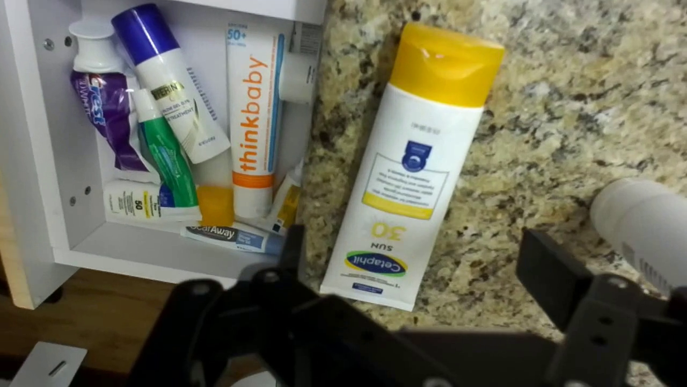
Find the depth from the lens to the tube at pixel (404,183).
about 19.0 cm

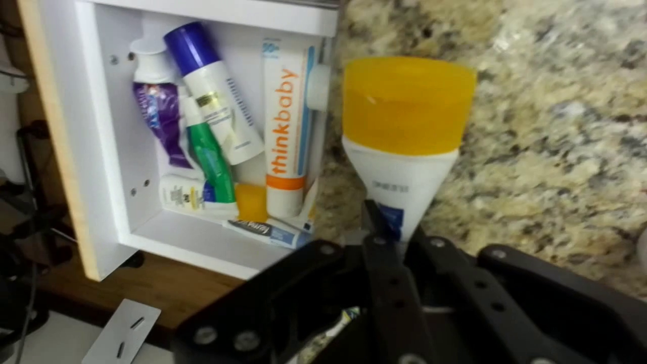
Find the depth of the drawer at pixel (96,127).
about 32.9 cm

